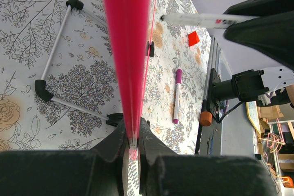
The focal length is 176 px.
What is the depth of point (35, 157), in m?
0.04
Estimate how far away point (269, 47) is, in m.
0.13
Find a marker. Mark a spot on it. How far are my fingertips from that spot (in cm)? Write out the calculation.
Where the fingertips would meet: pixel (132, 121), depth ≈ 14.9 cm
Marker: pixel (202, 19), depth ≈ 12.7 cm
Forward = object depth − fingertip depth = 12.7 − 14.9 = -2.2 cm
Right of the fingertips ≈ 5.2 cm
Down from the fingertips ≈ -7.8 cm
Straight-line distance = √(forward² + right² + down²) = √((-2.2)² + 5.2² + (-7.8)²) = 9.6 cm
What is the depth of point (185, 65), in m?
0.48
